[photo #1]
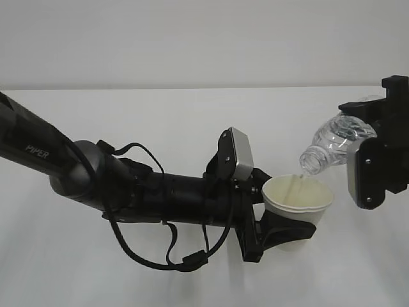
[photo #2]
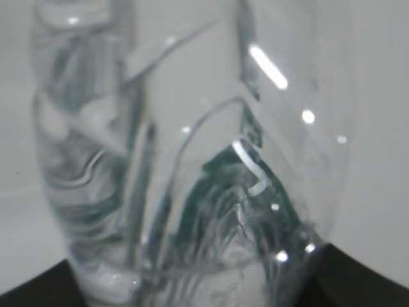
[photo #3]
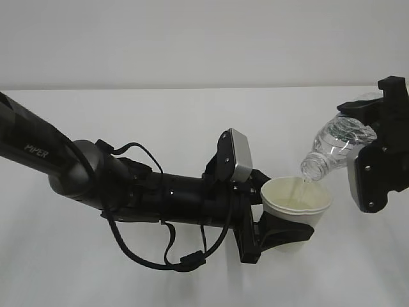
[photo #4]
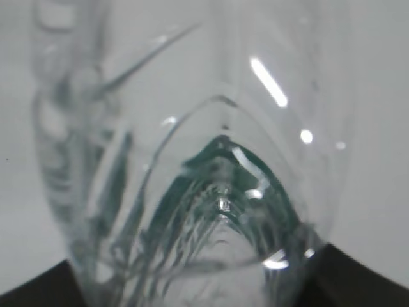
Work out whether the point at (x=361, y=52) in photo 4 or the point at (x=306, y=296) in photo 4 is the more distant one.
Looks like the point at (x=361, y=52) in photo 4.
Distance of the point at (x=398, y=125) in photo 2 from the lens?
Close to 14.5 inches.
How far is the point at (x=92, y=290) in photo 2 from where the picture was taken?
2.6 inches or so.
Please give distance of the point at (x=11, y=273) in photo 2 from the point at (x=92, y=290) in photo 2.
~9.1 inches
